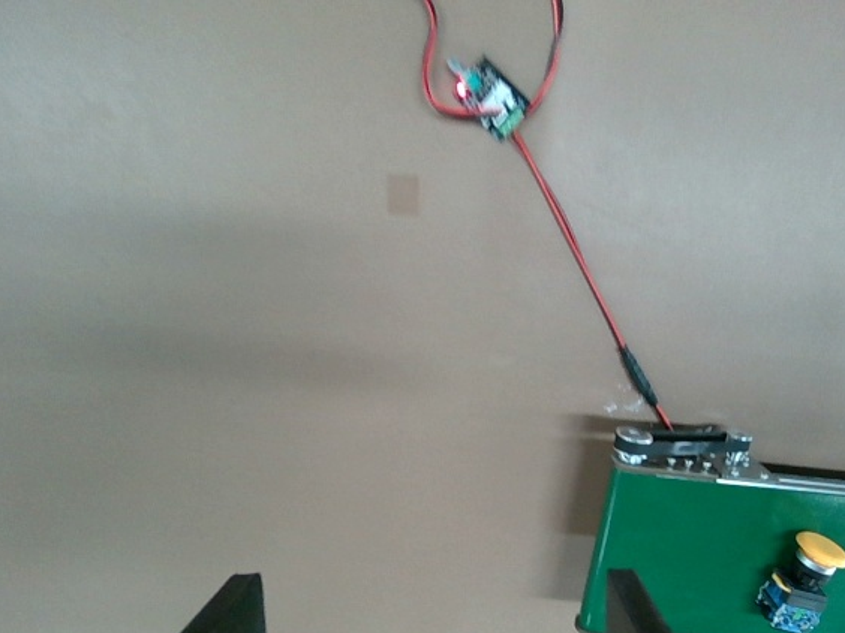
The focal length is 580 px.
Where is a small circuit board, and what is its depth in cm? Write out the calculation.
Position in the image: (481, 89)
Opposite edges: (452, 60), (517, 124)
Size in pixels = sqrt((517 - 452)**2 + (124 - 60)**2) = 91 px
Actual size ~ 6.5 cm
Distance from the camera = focal length * actual size / size in pixels = 580 * 6.5 / 91 = 41.4 cm
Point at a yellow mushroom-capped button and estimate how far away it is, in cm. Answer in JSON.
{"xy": [824, 552], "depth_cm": 45.1}
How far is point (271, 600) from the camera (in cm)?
53.6
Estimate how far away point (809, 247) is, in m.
0.468
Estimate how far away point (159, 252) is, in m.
0.443
